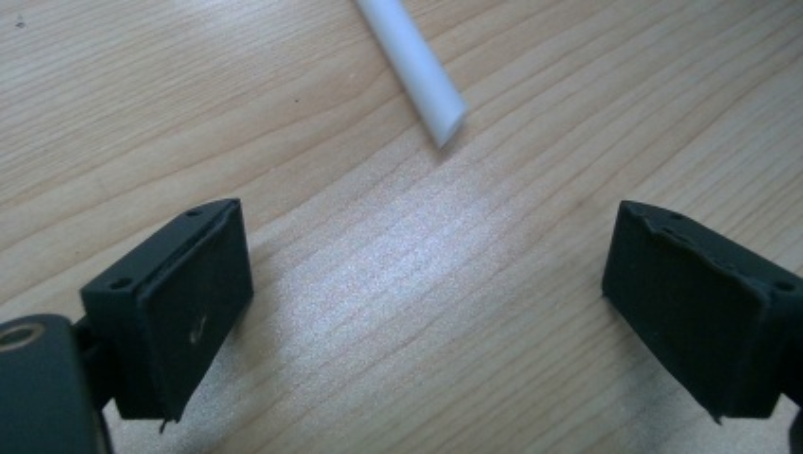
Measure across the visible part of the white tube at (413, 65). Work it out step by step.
Actual size ≈ 1.1 cm
Edges: (399, 74), (432, 55)
Size in the image = √((432 − 399)² + (74 − 55)²) = 38 px
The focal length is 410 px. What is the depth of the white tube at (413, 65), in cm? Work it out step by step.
Depth = focal length × actual size / size in the image = 410 × 1.1 / 38 = 11.9 cm
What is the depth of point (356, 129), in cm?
12.0
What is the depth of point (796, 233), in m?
0.11
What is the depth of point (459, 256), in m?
0.10
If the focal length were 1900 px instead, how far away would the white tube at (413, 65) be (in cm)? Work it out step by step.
Depth = focal length × actual size / size in the image = 1900 × 1.1 / 38 = 55.0 cm
